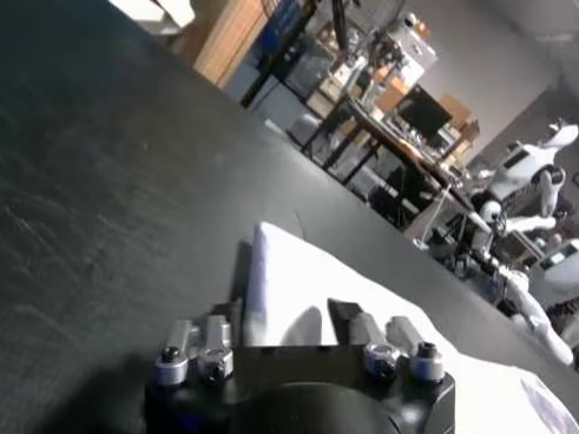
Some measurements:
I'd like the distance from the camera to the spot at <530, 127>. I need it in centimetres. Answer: It's roughly 678.5 cm from the lens.
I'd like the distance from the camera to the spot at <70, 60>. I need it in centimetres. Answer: It's roughly 32.3 cm from the lens.
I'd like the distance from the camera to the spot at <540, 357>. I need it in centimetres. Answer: It's roughly 62.7 cm from the lens.
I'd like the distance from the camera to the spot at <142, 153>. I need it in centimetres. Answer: It's roughly 29.3 cm from the lens.
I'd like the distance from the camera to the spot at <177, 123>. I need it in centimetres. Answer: It's roughly 37.3 cm from the lens.
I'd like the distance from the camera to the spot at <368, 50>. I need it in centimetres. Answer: It's roughly 398.0 cm from the lens.
